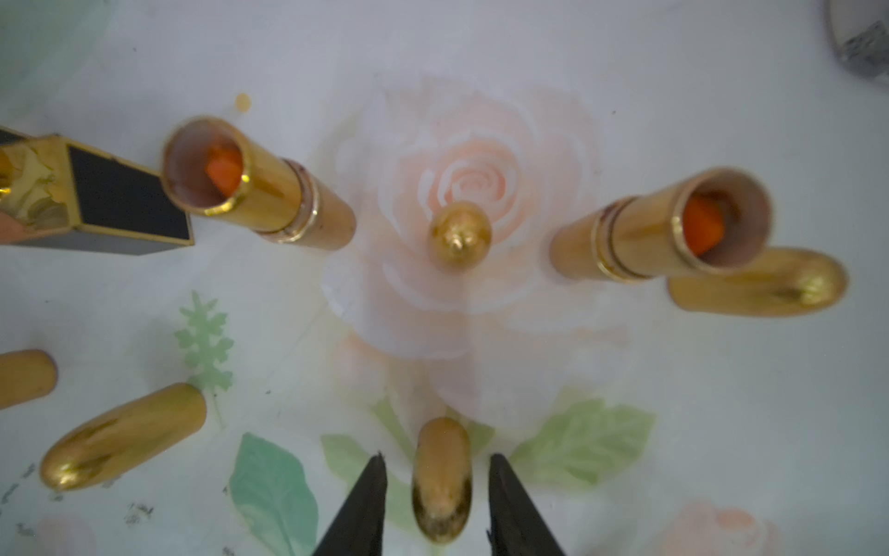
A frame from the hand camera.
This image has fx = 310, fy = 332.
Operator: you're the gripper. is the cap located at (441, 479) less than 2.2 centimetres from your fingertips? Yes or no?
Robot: Yes.
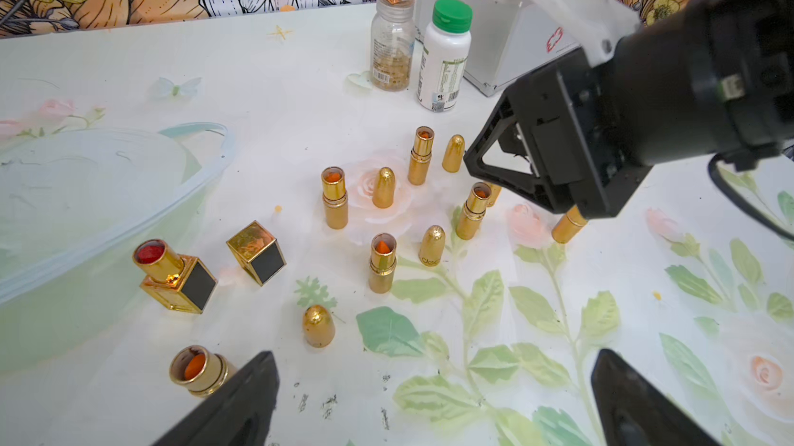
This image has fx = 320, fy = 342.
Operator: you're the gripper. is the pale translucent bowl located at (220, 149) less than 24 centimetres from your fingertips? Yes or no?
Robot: No.
